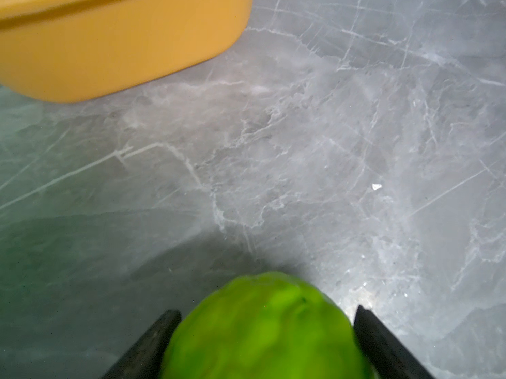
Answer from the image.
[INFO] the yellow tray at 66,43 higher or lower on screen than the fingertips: higher
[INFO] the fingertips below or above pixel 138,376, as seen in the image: above
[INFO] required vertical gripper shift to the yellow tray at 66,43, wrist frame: up 9.6 centimetres
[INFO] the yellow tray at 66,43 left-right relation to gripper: left
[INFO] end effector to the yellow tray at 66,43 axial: 4.0 centimetres
